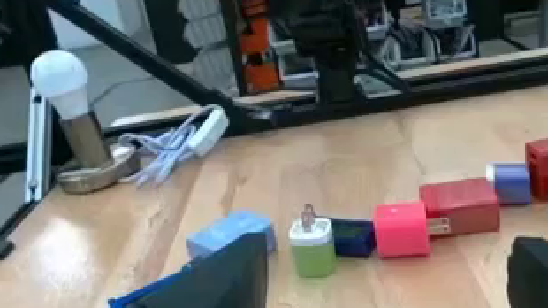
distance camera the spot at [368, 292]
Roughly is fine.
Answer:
39 cm.
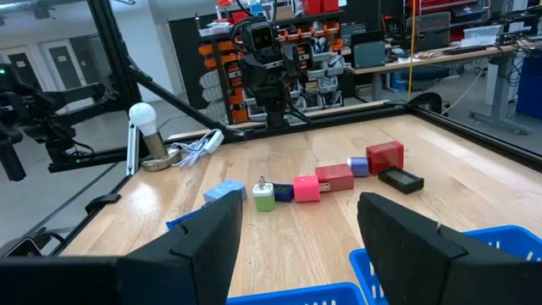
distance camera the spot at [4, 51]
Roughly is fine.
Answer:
443 cm.
